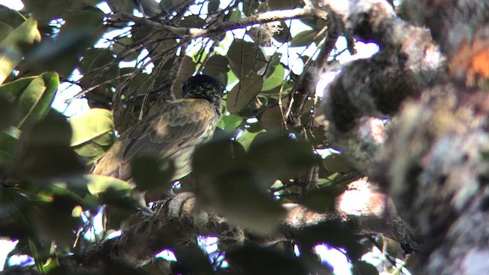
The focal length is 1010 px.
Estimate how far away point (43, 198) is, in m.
0.93
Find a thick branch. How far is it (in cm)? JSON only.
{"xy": [208, 223], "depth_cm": 121.7}
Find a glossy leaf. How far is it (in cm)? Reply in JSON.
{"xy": [105, 184], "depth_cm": 92.9}
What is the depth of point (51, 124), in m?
0.88
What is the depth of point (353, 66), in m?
1.03
